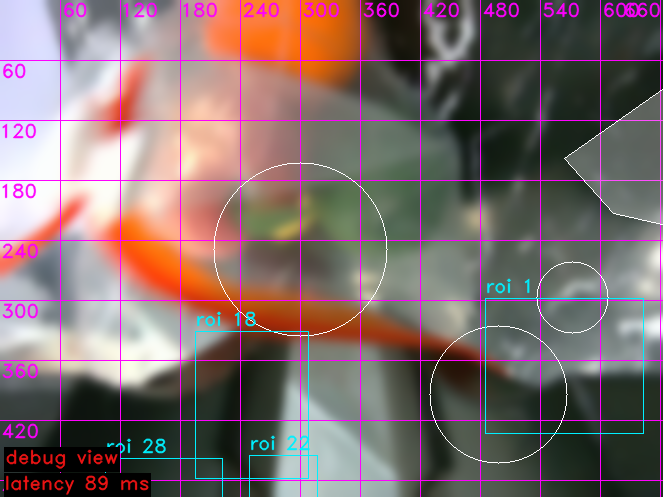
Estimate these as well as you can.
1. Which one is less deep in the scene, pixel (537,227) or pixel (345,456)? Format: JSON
{"estimate": "pixel (537,227)"}
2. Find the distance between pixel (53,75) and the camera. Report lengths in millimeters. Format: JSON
{"estimate_mm": 563}
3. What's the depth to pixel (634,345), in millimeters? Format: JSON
{"estimate_mm": 177}
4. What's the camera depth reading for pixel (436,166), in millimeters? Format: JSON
{"estimate_mm": 208}
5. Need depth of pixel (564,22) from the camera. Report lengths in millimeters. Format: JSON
{"estimate_mm": 150}
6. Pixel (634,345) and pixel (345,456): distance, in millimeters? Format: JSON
{"estimate_mm": 301}
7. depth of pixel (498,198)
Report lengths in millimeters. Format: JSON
{"estimate_mm": 194}
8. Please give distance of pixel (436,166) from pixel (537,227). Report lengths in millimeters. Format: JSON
{"estimate_mm": 57}
